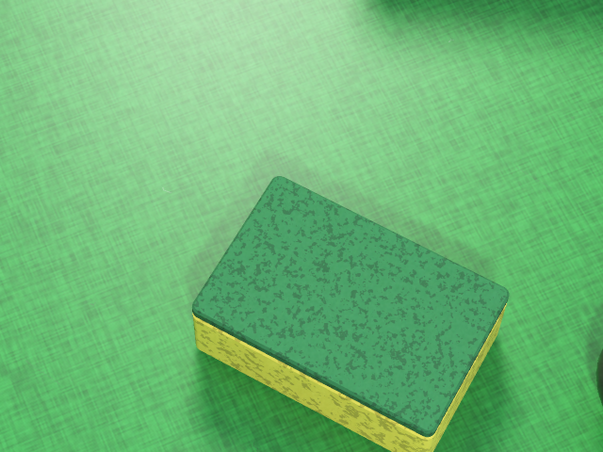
### is point (297, 361) more distant from the lens than point (20, 55)
Answer yes or no.
No

### how far is it point (340, 363) to the sponge at pixel (348, 317)
In inches, please.
0.8 inches

### Distance from point (376, 288) to point (483, 344)? In inches, please.
1.9 inches

### What's the spatial distance between point (590, 275) and point (297, 361)? In inches, please.
5.6 inches

### Now find how far point (20, 55) is from point (370, 275). In inches, please.
8.0 inches

### Please report the distance between the lens and the sponge at pixel (348, 317). In inches, please.
26.4 inches

### Can you tell how far point (370, 275) is from the camera? In inches, please.
26.8 inches

### please estimate depth for point (590, 275)
In inches, please.
28.6 inches

